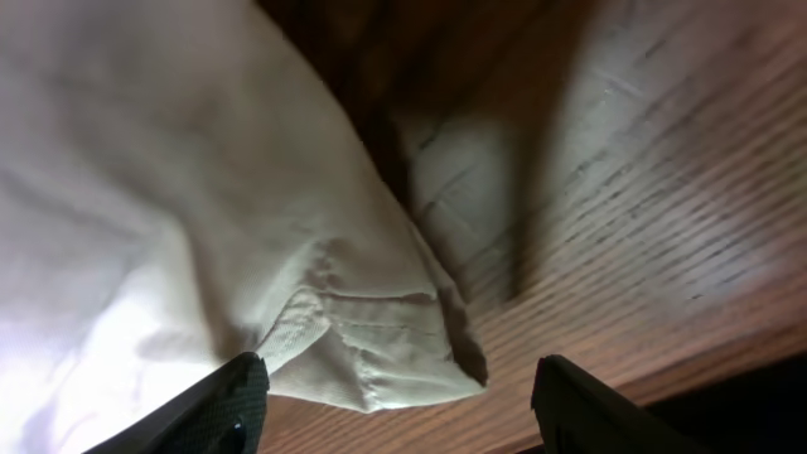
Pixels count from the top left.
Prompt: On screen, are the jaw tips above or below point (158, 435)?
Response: above

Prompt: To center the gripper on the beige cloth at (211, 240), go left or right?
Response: left

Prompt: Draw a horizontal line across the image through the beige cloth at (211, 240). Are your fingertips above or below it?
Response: below

